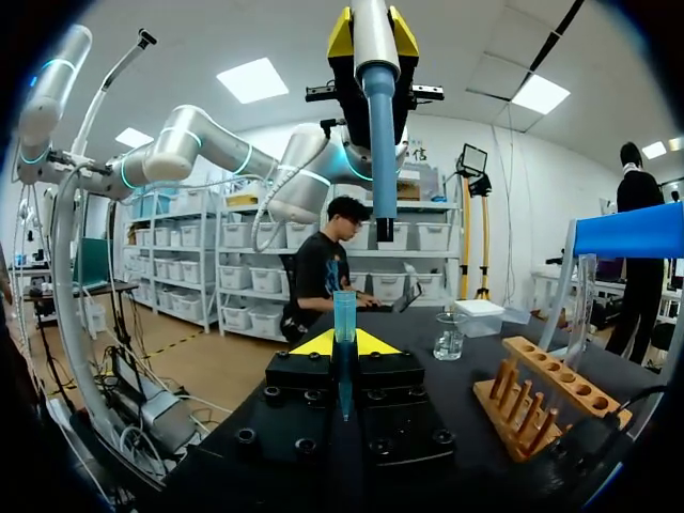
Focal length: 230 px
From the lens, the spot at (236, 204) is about 83.5 inches away.
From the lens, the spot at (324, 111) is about 93.5 inches away.
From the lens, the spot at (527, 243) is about 83.3 inches away.
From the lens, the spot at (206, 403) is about 37.4 inches away.
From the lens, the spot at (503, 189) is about 85.0 inches away.
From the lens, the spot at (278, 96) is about 79.8 inches away.
